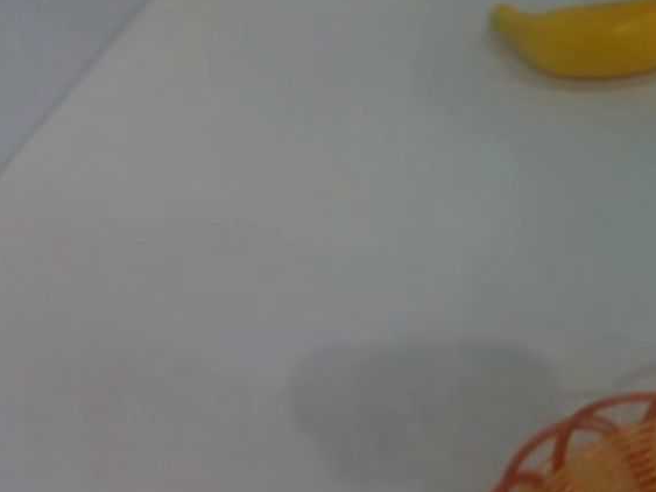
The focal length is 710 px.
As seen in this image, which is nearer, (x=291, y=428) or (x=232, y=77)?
(x=291, y=428)

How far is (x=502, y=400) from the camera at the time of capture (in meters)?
0.30

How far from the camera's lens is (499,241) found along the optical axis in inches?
13.56

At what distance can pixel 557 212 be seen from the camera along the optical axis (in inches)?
13.72

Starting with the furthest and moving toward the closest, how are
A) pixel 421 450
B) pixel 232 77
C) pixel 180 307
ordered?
pixel 232 77 → pixel 180 307 → pixel 421 450

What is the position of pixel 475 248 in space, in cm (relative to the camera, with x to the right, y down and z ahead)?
(7.2, 0.1, 34.5)

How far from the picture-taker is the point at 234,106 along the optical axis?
445 millimetres

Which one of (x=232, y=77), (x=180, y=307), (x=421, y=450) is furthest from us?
(x=232, y=77)

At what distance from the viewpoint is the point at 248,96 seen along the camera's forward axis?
44.8 centimetres

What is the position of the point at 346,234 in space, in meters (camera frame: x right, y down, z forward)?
(0.010, -0.006, 0.365)

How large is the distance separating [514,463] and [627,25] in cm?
23.6

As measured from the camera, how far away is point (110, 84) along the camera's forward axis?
0.48m

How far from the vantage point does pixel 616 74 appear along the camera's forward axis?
0.39 meters

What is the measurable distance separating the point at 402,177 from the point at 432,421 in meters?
0.14

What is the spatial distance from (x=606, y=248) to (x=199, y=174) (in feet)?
0.73

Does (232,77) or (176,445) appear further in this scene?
(232,77)

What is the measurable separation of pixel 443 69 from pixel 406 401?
21.4cm

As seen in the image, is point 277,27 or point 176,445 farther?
point 277,27

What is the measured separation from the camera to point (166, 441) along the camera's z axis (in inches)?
12.42

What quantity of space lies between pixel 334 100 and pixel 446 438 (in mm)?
221

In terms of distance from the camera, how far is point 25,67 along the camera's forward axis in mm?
428

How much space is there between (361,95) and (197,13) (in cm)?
16.2

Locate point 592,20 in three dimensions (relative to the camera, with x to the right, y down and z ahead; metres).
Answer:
(0.139, -0.119, 0.377)
